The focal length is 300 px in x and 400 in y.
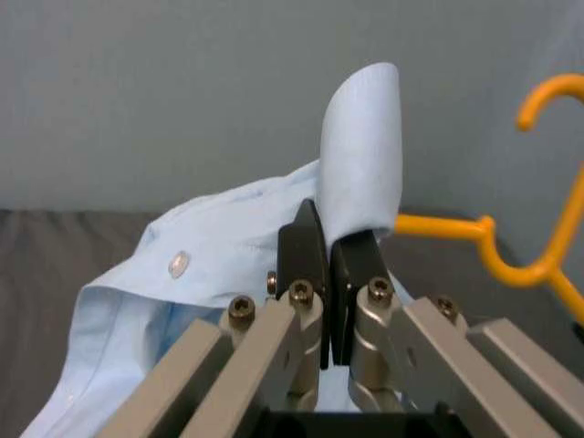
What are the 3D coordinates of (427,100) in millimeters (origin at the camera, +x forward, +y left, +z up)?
(557, -259, 168)

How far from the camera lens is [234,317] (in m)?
0.088

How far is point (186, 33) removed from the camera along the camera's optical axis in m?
0.444

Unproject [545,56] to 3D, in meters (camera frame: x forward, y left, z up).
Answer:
(0.526, -0.454, 0.219)

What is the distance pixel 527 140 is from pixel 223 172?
58.9 centimetres

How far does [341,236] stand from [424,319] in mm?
45

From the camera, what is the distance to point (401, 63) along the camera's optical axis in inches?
20.34

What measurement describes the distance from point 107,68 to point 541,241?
773mm

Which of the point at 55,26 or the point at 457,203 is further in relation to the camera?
the point at 457,203

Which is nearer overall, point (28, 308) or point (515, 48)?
point (28, 308)

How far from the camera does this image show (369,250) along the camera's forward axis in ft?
0.361

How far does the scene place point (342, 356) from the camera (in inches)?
4.17

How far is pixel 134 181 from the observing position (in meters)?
0.554

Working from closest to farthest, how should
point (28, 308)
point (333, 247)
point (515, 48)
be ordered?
point (333, 247), point (28, 308), point (515, 48)

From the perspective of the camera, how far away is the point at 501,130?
0.599 m

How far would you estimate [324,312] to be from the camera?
9.9cm

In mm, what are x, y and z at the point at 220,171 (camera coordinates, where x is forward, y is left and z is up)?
(570, 131, 71)

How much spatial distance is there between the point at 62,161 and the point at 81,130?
0.063m

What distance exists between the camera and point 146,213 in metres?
0.562

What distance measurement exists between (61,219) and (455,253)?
71.5cm

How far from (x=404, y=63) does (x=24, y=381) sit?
0.637 m

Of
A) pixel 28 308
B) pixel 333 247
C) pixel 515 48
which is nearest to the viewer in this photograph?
pixel 333 247

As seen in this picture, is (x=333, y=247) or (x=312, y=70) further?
(x=312, y=70)
